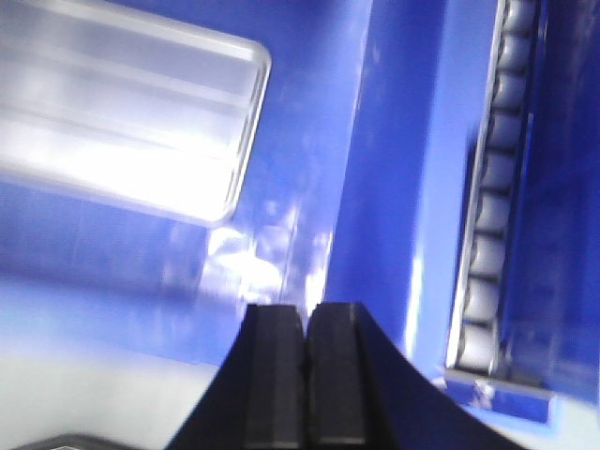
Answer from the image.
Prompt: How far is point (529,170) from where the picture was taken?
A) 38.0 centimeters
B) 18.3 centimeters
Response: A) 38.0 centimeters

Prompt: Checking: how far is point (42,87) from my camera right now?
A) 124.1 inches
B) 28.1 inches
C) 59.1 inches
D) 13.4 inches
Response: D) 13.4 inches

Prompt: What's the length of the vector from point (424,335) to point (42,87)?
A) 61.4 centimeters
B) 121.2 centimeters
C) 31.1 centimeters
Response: C) 31.1 centimeters

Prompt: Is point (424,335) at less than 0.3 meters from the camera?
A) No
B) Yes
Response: B) Yes

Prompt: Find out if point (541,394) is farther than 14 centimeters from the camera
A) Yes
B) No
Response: A) Yes

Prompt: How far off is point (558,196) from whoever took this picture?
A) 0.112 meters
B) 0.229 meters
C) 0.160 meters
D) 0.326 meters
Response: D) 0.326 meters

